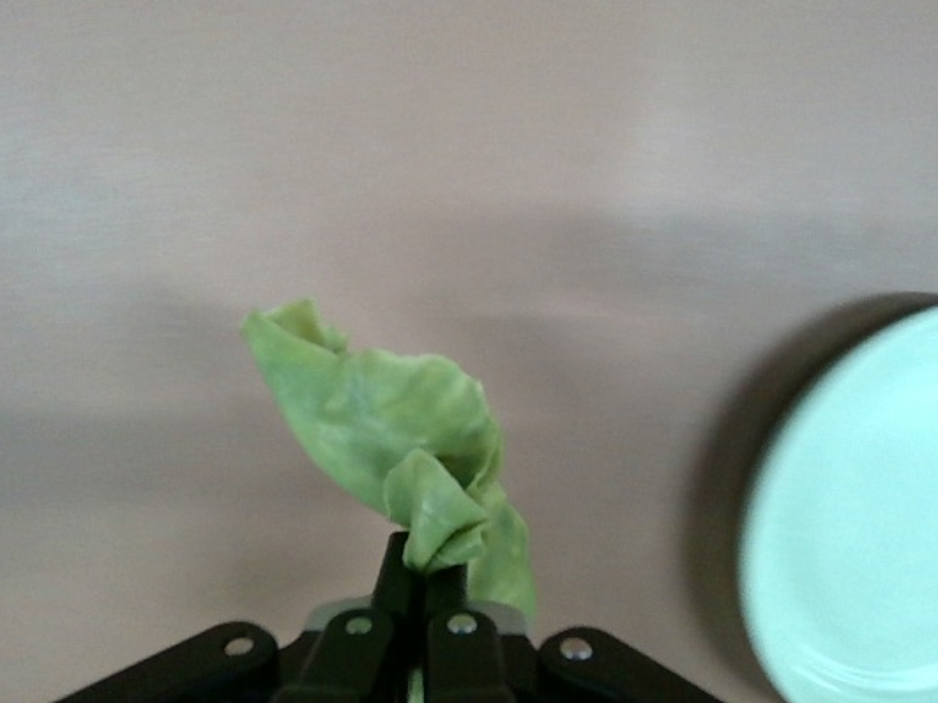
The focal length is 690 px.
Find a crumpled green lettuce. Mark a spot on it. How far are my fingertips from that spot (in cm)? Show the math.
Where the fingertips would meet: pixel (427, 593), depth ≈ 16.4 cm
Crumpled green lettuce: pixel (380, 430), depth ≈ 14.4 cm
Ahead = object depth − fingertip depth = 14.4 − 16.4 = -2.0 cm
Right of the fingertips ≈ -0.8 cm
Down from the fingertips ≈ -4.2 cm
Total distance = √(ahead² + right² + down²) = √((-2.0)² + (-0.8)² + (-4.2)²) = 4.7 cm
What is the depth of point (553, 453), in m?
0.268
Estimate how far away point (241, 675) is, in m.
0.104
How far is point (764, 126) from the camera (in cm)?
25.9
